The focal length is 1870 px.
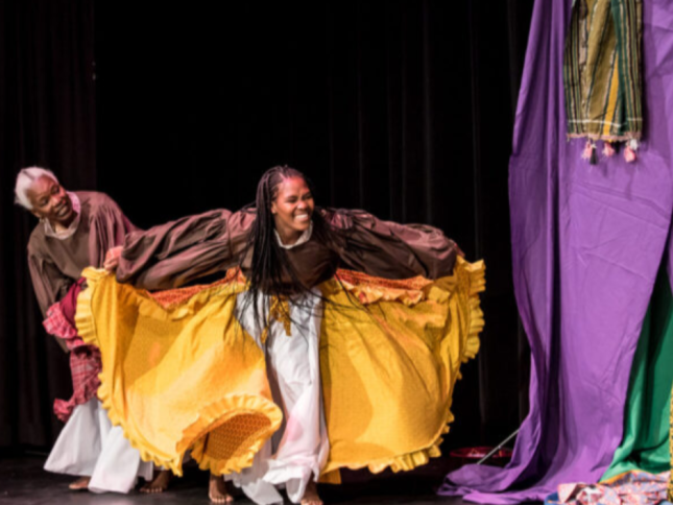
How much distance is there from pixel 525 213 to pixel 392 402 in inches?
40.1

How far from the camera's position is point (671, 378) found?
7.28 m

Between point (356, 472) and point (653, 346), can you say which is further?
point (356, 472)

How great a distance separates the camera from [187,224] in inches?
303

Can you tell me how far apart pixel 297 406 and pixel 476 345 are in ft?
2.94

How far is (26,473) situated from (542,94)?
3556 millimetres

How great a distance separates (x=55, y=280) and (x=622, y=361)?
3.33m

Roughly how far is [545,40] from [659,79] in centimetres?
88

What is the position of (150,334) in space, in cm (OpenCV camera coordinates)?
(-79, 35, 798)

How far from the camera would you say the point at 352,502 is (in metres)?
7.81

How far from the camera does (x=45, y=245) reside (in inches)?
364

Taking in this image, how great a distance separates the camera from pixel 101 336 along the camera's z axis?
26.0 ft

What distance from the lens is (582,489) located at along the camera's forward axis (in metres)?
7.01

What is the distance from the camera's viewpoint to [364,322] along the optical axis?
7.85 metres

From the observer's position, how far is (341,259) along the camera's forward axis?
8.06m

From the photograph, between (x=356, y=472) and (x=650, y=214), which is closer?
(x=650, y=214)

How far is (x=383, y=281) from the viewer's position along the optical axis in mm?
8023

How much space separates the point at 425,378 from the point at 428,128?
2474 mm

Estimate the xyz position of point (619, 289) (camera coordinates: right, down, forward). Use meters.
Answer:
(1.10, 0.14, 7.23)

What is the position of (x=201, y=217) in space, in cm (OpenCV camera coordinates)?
(-56, -14, 773)

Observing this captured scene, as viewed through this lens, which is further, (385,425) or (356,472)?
(356,472)
